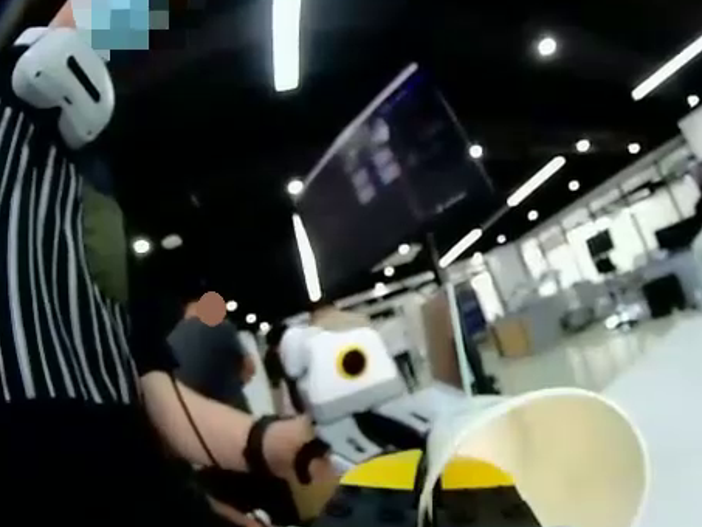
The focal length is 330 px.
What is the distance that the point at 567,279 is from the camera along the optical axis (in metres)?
4.54

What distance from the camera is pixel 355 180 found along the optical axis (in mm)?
811

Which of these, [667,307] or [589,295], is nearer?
[667,307]

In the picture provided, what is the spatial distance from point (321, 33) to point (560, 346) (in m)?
5.19

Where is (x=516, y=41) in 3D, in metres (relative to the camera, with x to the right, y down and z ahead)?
(1.199, -1.917, 2.014)

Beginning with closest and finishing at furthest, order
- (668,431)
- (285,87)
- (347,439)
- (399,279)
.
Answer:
(347,439)
(668,431)
(285,87)
(399,279)

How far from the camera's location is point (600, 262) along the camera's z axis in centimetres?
372.2

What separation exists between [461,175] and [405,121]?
0.19 metres

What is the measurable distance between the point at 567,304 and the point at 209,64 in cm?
562.3

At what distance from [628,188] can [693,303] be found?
2533 millimetres

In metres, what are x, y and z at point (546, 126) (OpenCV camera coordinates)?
(2.155, -1.712, 3.132)

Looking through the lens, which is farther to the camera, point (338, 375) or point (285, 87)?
point (285, 87)

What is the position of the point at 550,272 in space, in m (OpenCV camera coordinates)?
(3.256, 0.069, 4.700)

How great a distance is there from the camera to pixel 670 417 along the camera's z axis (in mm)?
318

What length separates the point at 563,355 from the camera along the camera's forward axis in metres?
3.81

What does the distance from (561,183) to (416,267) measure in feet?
10.04

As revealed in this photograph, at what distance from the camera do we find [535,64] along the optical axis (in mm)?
2279

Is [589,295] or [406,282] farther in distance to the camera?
[406,282]

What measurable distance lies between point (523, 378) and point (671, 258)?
8.592ft

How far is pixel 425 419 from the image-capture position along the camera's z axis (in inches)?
8.83

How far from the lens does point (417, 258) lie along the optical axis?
585.9cm

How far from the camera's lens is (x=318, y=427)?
23.0 centimetres

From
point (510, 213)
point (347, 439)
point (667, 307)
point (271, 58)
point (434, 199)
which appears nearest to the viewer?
point (347, 439)
